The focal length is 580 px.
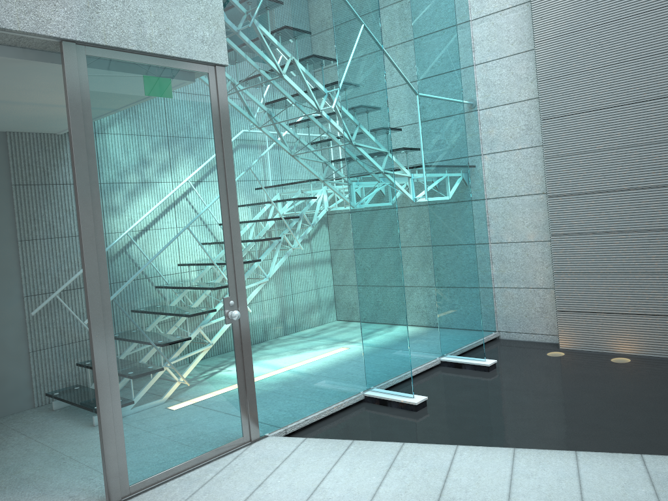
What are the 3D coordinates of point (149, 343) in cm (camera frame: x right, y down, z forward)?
(-87, 53, 273)

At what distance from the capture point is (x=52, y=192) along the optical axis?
4.35 metres

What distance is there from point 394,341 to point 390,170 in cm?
108

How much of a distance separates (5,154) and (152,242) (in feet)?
6.91

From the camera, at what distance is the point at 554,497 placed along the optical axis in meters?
2.27

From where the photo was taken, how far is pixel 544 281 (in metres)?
4.94

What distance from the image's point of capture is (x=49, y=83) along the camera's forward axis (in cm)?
301

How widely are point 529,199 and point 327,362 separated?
2.45m

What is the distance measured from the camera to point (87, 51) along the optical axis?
2.58 metres

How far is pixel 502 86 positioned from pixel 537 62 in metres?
0.45

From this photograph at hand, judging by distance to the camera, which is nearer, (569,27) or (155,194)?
(155,194)

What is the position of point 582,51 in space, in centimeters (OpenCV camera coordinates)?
(190, -136, 442)

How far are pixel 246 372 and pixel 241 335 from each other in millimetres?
201

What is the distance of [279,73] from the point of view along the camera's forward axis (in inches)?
135

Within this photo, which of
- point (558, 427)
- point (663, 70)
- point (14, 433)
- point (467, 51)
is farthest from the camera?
point (467, 51)

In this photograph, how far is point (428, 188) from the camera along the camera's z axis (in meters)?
4.53

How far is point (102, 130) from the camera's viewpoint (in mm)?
2613

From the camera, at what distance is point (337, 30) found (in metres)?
3.80

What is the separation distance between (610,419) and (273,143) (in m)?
2.43

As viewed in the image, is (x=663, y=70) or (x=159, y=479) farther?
(x=663, y=70)

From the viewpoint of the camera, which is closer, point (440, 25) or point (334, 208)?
point (334, 208)

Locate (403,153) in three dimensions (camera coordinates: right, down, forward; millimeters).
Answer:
(521, -576, 4333)

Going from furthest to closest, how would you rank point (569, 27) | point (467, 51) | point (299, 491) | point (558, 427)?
point (467, 51) > point (569, 27) > point (558, 427) > point (299, 491)
